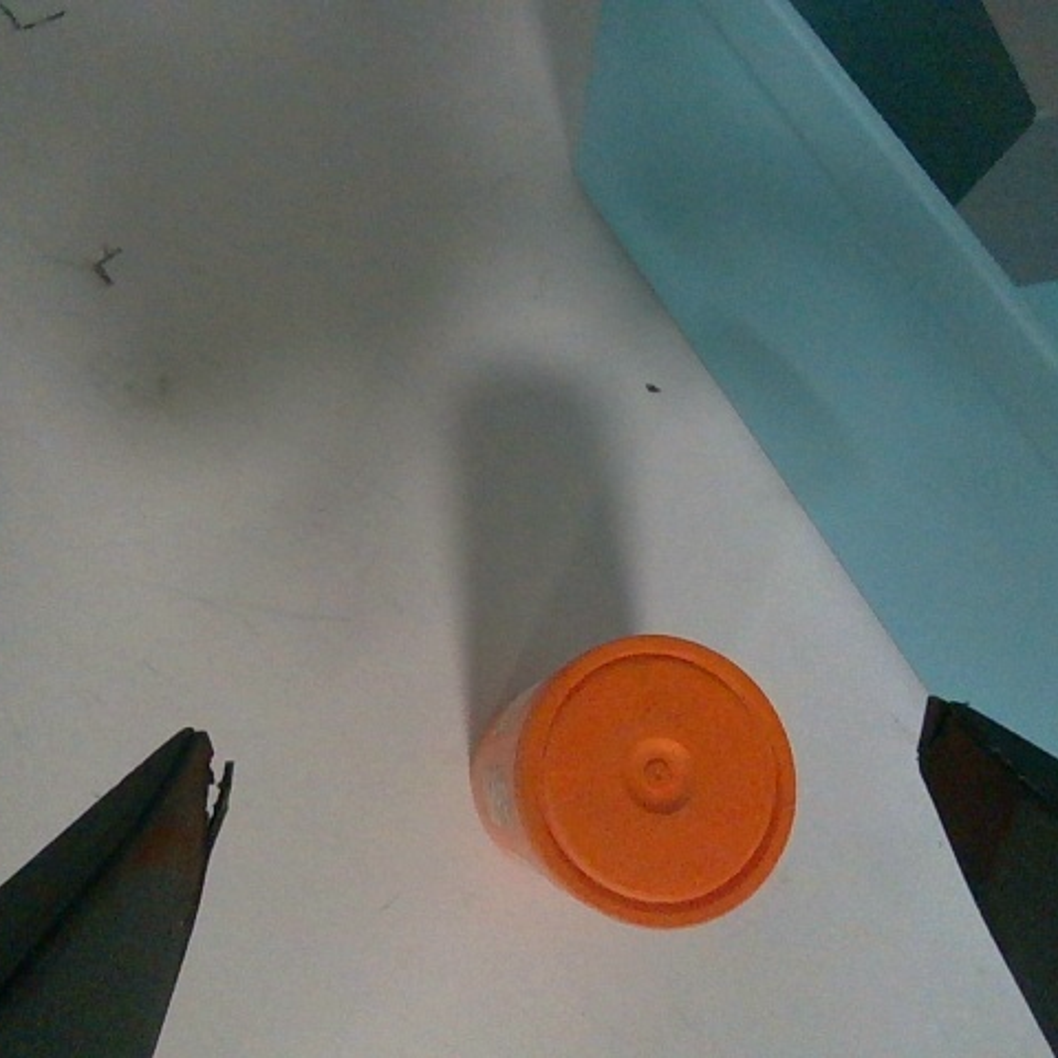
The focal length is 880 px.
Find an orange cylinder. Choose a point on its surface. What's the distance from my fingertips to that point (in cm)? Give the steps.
Where the fingertips would meet: at (530, 736), depth ≈ 10.0 cm
Orange cylinder: at (633, 776), depth ≈ 13.7 cm
Ahead = object depth − fingertip depth = 13.7 − 10.0 = 3.7 cm
Right of the fingertips ≈ 1.9 cm
Down from the fingertips ≈ 1.5 cm
Total distance = √(ahead² + right² + down²) = √(3.7² + 1.9² + 1.5²) = 4.4 cm
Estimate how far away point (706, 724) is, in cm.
14.1
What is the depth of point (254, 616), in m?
0.212
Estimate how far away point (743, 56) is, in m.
0.166
